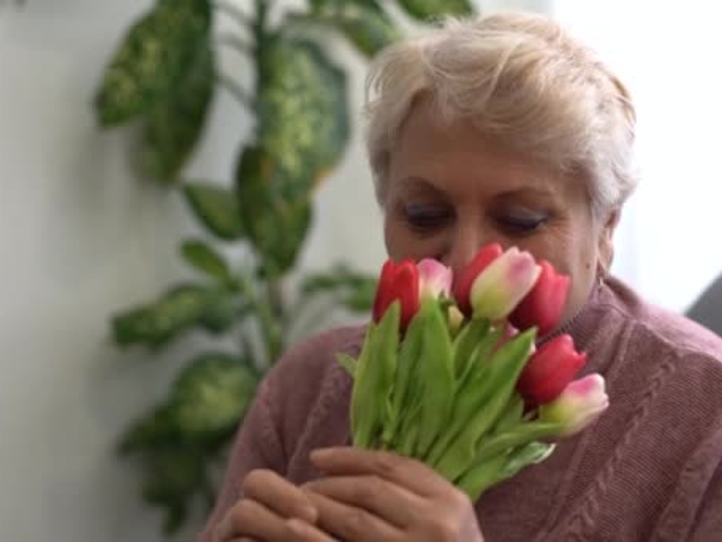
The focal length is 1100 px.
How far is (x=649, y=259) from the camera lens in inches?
82.7

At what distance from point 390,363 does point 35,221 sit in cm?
160

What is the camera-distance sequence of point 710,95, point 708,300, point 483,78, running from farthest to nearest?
point 710,95, point 708,300, point 483,78

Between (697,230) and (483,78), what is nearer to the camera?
(483,78)

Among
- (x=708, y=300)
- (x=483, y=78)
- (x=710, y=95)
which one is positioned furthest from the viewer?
(x=710, y=95)

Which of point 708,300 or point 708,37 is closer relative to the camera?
point 708,300

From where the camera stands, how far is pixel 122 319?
2.21 metres

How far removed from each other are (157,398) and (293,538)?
1.71m

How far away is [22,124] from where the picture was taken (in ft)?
7.07

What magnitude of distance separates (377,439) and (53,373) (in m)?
1.62

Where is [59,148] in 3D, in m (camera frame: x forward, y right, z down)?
(2.21, -0.60, -0.24)

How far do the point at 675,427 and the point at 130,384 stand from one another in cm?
162

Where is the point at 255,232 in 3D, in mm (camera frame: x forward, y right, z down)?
(2227, -212, -78)

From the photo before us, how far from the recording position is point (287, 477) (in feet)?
3.79

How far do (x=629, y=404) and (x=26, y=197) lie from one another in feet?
4.92

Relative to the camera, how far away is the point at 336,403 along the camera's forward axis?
45.6 inches

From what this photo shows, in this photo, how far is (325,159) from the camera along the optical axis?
2.12 meters

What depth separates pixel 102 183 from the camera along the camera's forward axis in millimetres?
2269

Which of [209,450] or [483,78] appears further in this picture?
[209,450]

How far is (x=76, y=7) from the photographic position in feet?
7.22

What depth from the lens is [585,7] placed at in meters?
2.24

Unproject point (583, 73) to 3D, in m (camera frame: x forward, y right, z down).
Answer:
(0.96, 0.19, -0.17)

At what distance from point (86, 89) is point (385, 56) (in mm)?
1324
